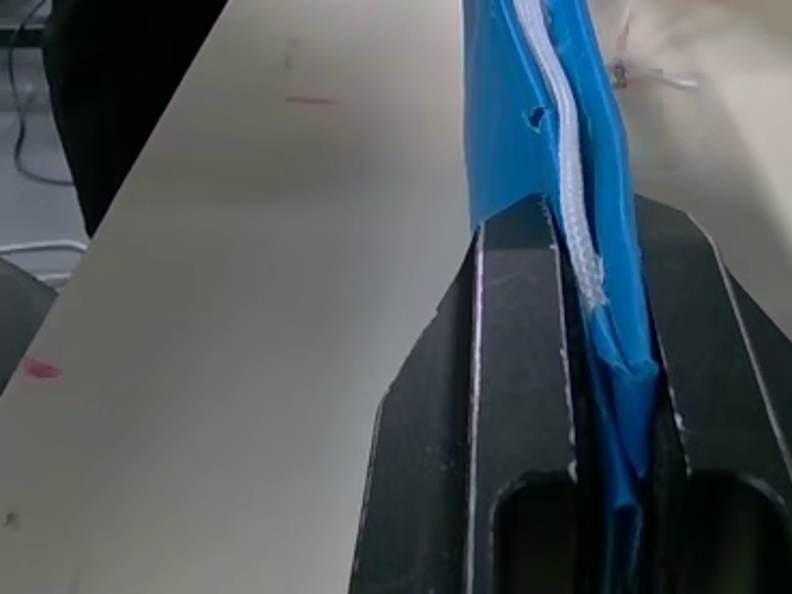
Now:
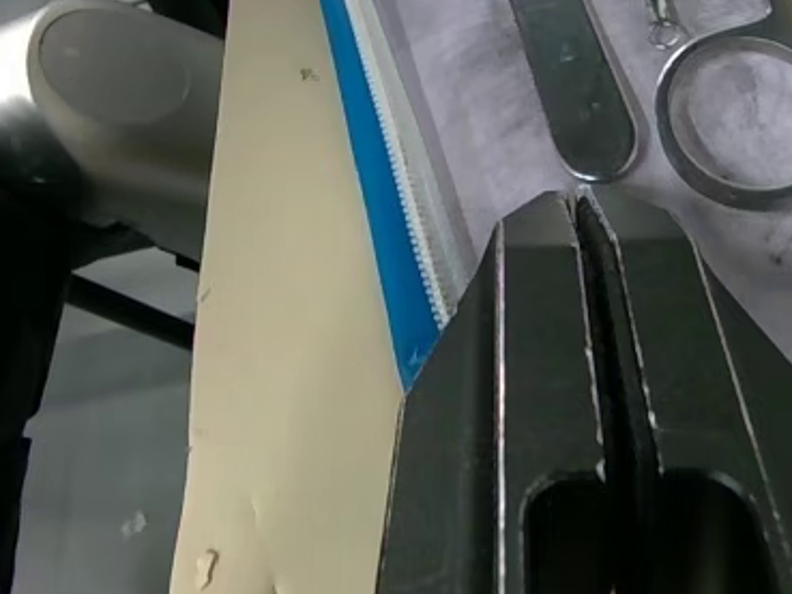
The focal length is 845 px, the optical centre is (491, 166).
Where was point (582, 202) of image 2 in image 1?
on the gripper
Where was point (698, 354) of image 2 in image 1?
on the gripper
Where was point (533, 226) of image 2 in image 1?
on the gripper
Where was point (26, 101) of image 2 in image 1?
out of view
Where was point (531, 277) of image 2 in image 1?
on the gripper
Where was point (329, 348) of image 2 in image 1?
out of view
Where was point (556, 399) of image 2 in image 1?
on the gripper
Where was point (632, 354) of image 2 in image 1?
on the gripper
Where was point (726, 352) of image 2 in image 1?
on the gripper
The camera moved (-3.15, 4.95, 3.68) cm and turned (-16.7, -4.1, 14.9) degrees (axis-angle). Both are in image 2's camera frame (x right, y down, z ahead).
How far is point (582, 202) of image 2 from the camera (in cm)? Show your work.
Match in image 1: it moves with the camera, so can't triangulate
Depth ≈ 10.1 cm
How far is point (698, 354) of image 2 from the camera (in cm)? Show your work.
Match in image 1: it moves with the camera, so can't triangulate
Depth ≈ 6.7 cm
